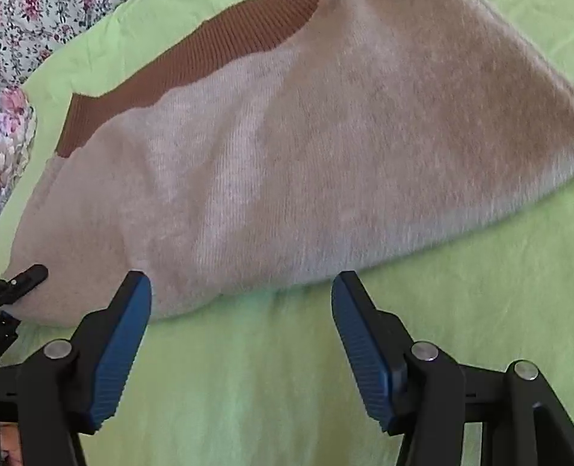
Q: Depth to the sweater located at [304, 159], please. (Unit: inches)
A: 7.6 inches
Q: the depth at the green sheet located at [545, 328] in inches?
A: 4.0 inches
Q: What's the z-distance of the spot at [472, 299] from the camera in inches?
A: 4.9 inches
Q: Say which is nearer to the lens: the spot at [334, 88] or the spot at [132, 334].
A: The spot at [132, 334]
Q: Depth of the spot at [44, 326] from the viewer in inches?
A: 10.4 inches
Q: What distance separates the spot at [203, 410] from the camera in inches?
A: 6.6 inches
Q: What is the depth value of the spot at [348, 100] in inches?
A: 7.5 inches
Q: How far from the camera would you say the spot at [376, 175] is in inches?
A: 6.6 inches
